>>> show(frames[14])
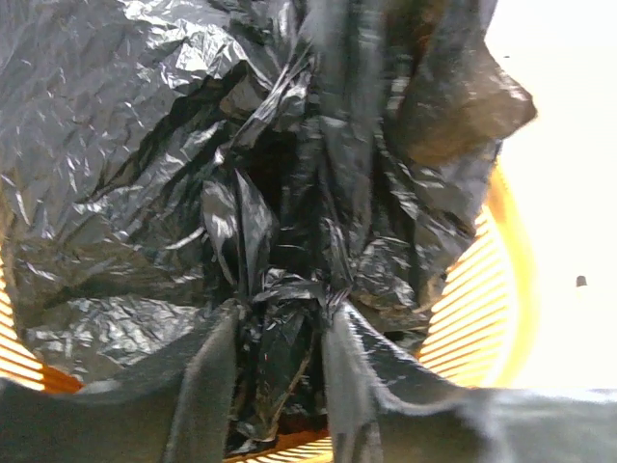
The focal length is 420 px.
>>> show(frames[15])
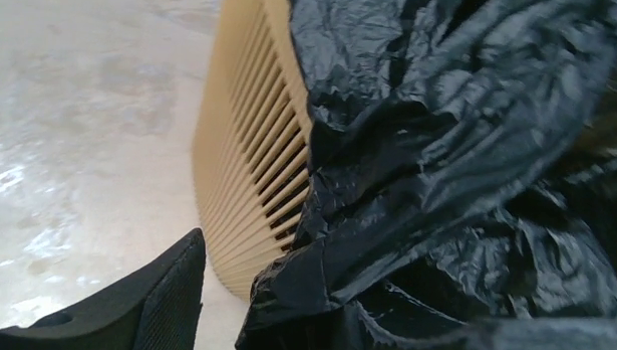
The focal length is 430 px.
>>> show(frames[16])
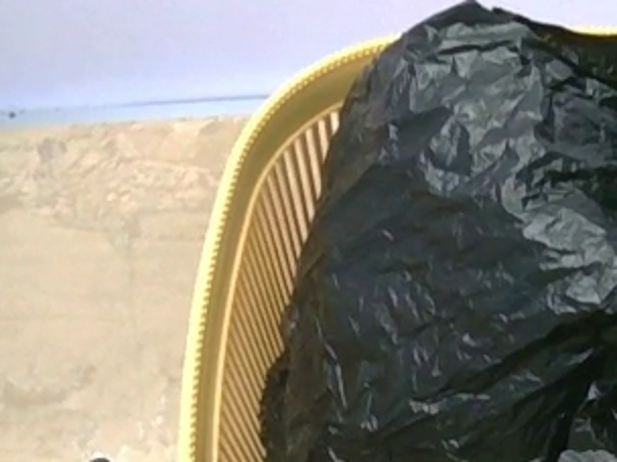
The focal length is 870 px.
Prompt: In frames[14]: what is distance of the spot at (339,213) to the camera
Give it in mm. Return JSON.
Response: {"answer_mm": 127}

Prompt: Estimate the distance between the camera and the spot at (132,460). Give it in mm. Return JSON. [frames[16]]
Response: {"answer_mm": 550}

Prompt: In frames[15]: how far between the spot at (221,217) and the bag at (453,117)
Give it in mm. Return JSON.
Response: {"answer_mm": 223}

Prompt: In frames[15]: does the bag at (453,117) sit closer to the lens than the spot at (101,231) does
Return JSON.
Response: {"answer": true}

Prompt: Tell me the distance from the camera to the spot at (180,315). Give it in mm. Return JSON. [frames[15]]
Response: {"answer_mm": 103}

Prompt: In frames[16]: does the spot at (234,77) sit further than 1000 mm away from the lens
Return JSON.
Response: {"answer": false}

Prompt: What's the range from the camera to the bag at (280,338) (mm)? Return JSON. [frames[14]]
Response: {"answer_mm": 129}

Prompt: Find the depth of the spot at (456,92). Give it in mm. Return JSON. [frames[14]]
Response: {"answer_mm": 119}

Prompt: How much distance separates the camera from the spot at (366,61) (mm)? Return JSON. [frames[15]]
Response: {"answer_mm": 148}

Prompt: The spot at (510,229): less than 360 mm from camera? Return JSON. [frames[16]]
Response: {"answer": true}

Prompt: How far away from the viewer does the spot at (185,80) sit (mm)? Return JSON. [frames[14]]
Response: {"answer_mm": 119}

